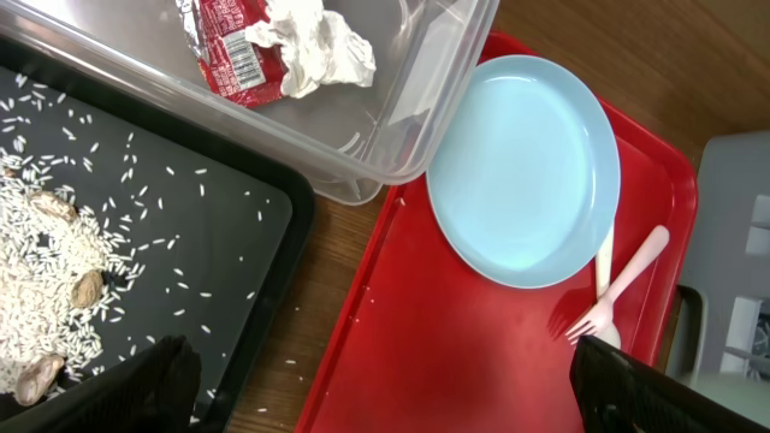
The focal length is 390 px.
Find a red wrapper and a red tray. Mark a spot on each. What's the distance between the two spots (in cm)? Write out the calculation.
Red wrapper: at (244, 71), depth: about 24.4 cm
Red tray: at (448, 359), depth: about 30.6 cm
Gap in the image plane: about 24.5 cm
Depth gap = 30.6 - 24.4 = 6.2 cm
Total distance = sqrt(gap in the image plane^2 + depth gap^2) = sqrt(24.5^2 + 6.2^2) = 25.3 cm
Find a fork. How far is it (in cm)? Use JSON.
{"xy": [594, 320], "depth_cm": 32.8}
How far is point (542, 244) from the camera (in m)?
0.33
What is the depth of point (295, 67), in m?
0.24
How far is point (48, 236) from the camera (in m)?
0.22
